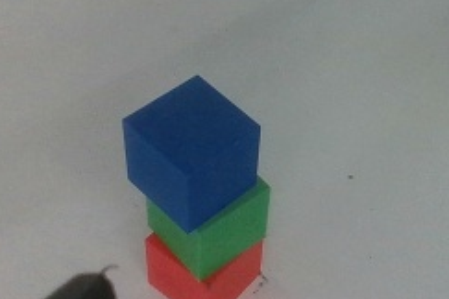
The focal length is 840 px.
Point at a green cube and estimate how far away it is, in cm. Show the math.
Location: (207, 248)
Edges: (166, 242), (267, 222)
Size in pixels = √((267 − 166)² + (242 − 222)²) = 103 px
Physical size ≈ 5.8 cm
Distance from the camera = focal length × physical size ÷ size in pixels = 840 × 5.8 ÷ 103 = 47.3 cm
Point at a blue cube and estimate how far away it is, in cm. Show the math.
Location: (191, 137)
Edges: (155, 100), (231, 202)
Size in pixels = √((231 − 155)² + (202 − 100)²) = 127 px
Physical size ≈ 6.7 cm
Distance from the camera = focal length × physical size ÷ size in pixels = 840 × 6.7 ÷ 127 = 44.3 cm
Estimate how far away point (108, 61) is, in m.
0.665
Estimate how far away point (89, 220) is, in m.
0.563
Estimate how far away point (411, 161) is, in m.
0.626
